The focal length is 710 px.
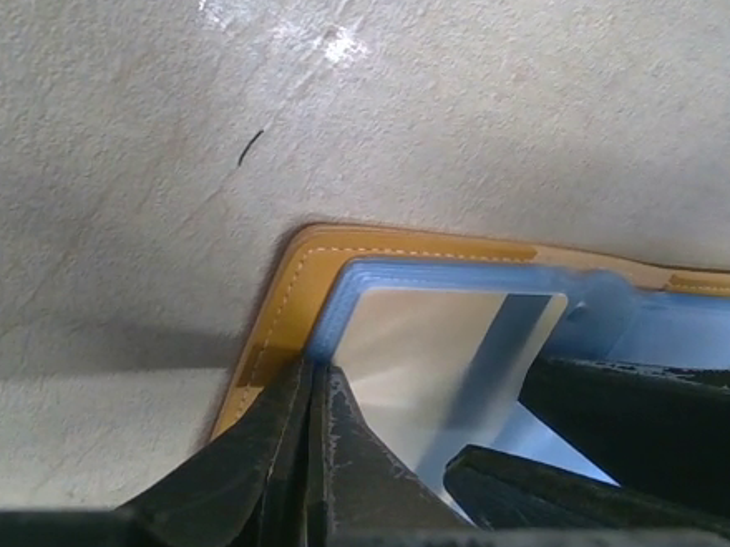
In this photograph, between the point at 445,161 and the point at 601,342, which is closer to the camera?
the point at 445,161

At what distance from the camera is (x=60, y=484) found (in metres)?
0.153

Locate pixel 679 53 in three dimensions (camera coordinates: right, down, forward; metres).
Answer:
(0.060, -0.042, 0.135)

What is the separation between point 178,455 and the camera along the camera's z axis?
0.529ft

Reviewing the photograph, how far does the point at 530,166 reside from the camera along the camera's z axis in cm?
14.1

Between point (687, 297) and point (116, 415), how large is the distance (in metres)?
0.148

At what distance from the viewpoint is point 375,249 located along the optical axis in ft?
0.451

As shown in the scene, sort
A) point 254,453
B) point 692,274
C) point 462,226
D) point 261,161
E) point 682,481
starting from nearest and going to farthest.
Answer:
1. point 254,453
2. point 261,161
3. point 462,226
4. point 682,481
5. point 692,274

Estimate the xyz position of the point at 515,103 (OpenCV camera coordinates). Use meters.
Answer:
(0.027, -0.031, 0.129)

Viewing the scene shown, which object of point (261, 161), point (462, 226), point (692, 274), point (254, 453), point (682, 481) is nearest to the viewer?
point (254, 453)

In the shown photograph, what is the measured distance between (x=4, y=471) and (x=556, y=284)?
0.125 m

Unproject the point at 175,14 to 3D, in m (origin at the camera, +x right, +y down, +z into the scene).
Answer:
(-0.026, -0.035, 0.095)

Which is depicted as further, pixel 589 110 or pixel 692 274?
pixel 692 274

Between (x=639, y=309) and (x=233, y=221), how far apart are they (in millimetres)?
114

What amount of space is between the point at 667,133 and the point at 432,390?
0.255ft

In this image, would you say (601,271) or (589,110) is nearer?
(589,110)

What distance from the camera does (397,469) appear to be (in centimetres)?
8.9

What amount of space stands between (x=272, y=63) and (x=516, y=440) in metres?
0.132

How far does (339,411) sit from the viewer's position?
0.112 m

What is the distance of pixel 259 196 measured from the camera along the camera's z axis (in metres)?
0.121

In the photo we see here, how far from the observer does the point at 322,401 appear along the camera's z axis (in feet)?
0.380

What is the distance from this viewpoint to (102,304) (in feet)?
0.408

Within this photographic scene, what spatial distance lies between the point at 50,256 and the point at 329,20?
58 mm
